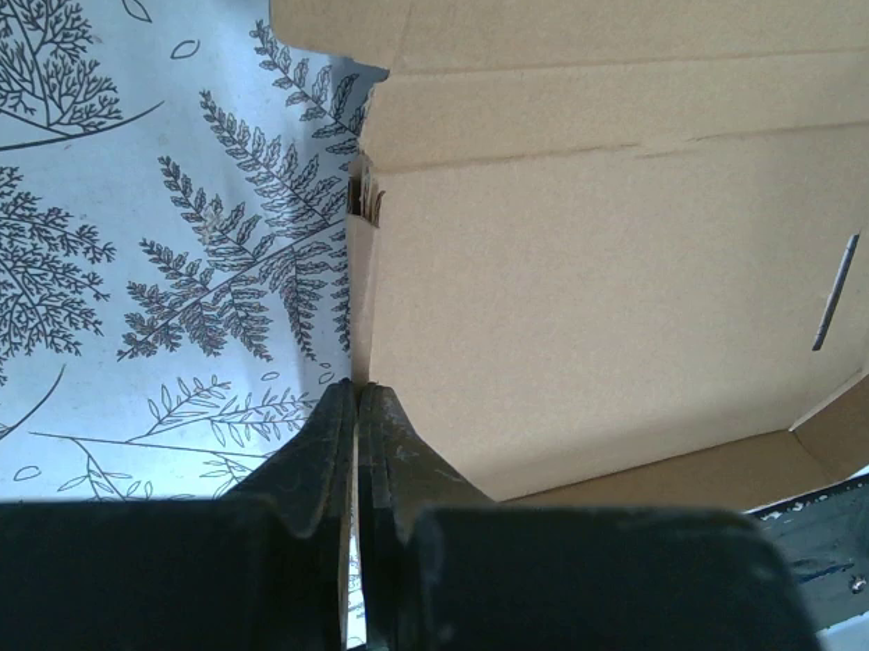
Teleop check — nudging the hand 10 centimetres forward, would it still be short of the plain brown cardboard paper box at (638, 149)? no
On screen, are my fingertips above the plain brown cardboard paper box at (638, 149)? no
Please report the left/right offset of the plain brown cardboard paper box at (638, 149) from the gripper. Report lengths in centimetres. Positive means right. 8.1
